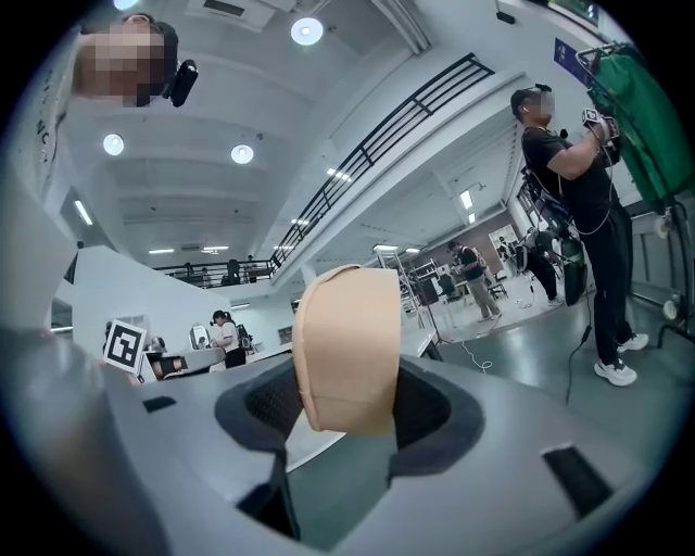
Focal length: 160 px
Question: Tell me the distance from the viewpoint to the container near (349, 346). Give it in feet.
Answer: 0.3 feet.

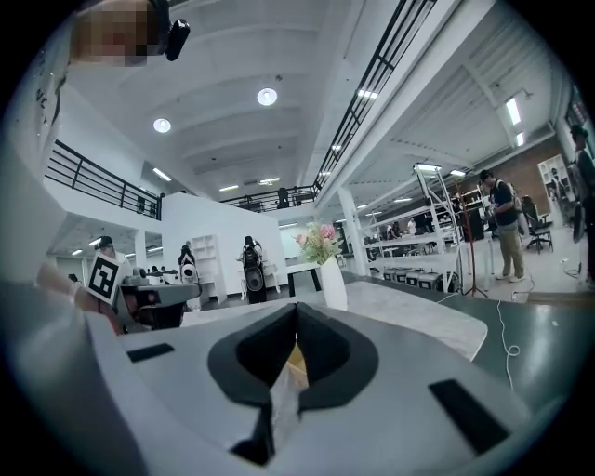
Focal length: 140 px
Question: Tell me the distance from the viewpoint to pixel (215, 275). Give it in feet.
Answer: 10.6 feet.

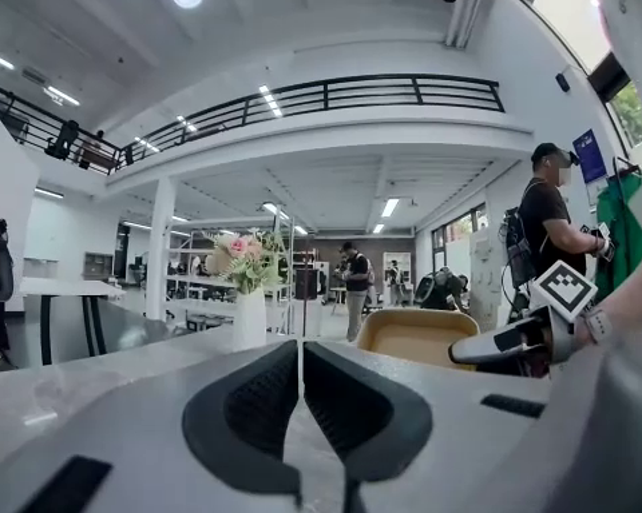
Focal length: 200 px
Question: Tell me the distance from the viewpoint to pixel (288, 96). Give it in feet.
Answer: 7.9 feet.

